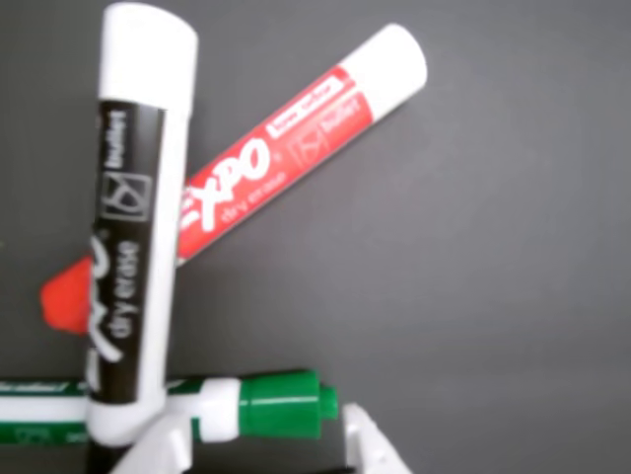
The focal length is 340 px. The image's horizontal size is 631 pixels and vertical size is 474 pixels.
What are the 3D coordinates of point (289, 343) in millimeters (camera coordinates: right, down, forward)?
(-9, 36, 121)

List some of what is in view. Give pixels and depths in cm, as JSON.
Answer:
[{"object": "black marker", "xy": [133, 248], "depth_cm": 8.0}, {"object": "red marker", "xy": [287, 159], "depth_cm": 9.5}]

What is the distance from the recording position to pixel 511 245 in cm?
12.4

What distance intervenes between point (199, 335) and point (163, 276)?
3.9cm

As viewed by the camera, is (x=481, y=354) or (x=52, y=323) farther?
(x=481, y=354)

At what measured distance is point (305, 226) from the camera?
11.6 centimetres

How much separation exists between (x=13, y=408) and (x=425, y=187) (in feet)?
0.477

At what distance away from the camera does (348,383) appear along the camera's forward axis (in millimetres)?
125

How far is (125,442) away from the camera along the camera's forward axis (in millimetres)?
90

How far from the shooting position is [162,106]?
0.250ft

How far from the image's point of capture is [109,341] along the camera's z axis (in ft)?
0.270

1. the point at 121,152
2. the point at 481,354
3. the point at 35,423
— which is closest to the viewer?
the point at 121,152

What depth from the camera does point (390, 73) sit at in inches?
3.65

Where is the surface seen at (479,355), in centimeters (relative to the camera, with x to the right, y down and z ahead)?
(6.2, 4.3, 12.8)

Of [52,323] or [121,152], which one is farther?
[52,323]

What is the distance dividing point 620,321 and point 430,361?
7.5 centimetres

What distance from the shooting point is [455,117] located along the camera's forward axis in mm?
116
